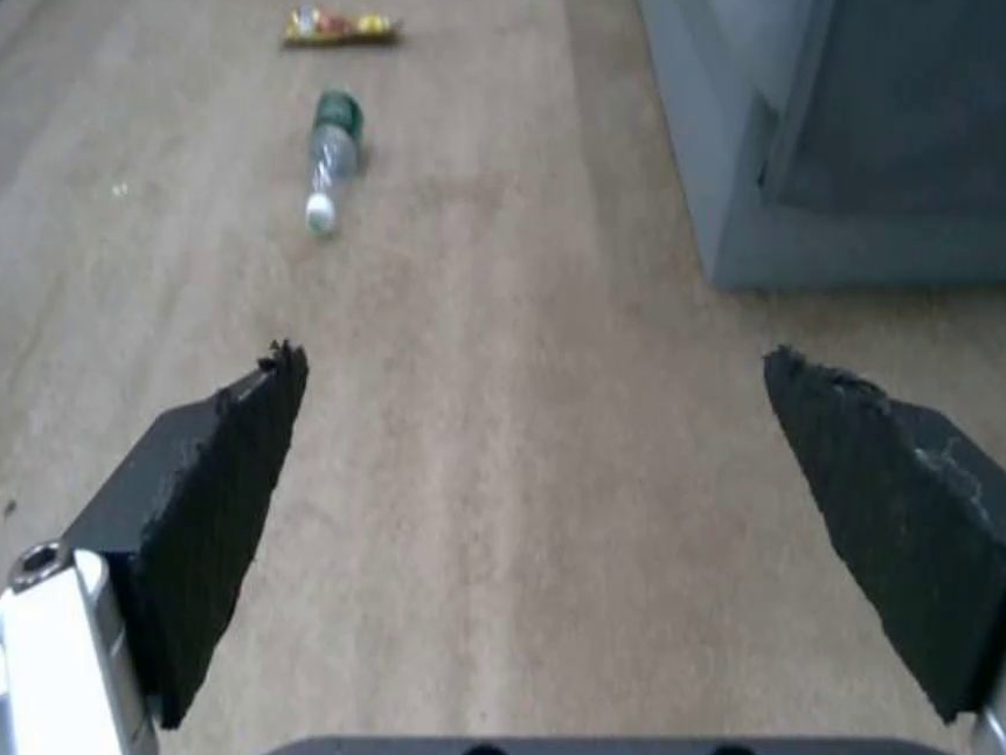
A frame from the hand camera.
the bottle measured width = 58 mm
